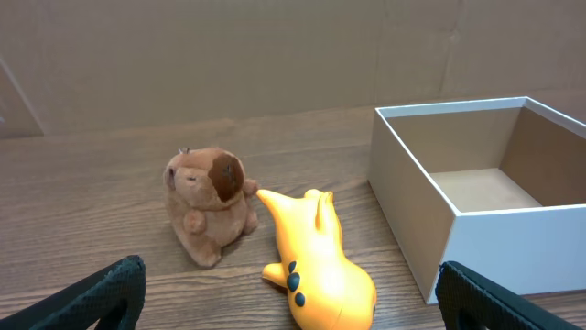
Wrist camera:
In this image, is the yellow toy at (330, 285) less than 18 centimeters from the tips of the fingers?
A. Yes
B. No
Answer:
A. Yes
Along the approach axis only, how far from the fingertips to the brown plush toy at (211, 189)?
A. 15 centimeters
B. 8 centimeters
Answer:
A. 15 centimeters
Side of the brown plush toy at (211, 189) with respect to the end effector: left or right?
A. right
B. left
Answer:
B. left
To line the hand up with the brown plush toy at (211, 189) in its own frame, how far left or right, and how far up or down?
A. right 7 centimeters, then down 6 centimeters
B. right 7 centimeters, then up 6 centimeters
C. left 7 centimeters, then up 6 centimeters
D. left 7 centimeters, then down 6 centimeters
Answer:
D. left 7 centimeters, then down 6 centimeters
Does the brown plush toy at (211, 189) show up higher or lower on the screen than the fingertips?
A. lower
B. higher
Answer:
B. higher
